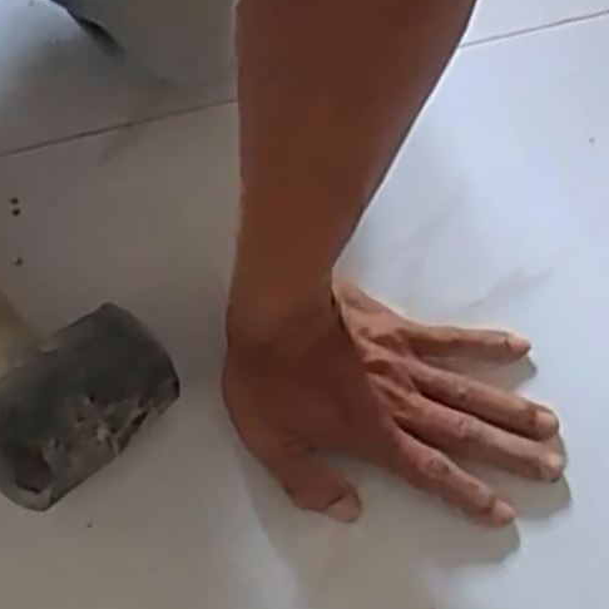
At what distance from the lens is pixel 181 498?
46.4cm

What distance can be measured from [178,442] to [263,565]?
0.072 metres

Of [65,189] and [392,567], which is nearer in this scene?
[392,567]

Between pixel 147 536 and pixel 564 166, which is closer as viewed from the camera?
pixel 147 536

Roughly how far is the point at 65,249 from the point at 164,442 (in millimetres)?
121

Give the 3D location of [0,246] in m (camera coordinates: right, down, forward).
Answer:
(-0.162, -0.031, 0.528)

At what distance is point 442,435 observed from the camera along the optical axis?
1.525 feet

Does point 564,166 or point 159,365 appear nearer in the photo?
point 159,365

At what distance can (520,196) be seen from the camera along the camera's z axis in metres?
0.558

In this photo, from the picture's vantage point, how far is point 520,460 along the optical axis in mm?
468

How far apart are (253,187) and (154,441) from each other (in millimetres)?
143

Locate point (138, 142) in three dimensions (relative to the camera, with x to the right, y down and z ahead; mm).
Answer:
(-90, -87, 543)

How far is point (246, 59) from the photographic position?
0.369 meters

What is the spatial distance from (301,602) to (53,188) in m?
0.259

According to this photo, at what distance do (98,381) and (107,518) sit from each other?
0.244 ft

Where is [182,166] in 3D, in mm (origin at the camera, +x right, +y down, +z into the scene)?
(-64, -72, 526)

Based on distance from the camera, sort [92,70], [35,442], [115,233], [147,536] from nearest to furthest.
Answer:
[35,442]
[147,536]
[115,233]
[92,70]

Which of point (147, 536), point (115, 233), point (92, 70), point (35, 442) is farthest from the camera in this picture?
point (92, 70)

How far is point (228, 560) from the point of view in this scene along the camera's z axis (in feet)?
1.489

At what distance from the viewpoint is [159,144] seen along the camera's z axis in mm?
537

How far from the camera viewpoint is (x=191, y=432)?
0.475m

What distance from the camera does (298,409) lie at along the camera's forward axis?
1.448ft

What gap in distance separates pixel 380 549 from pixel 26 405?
0.570 ft
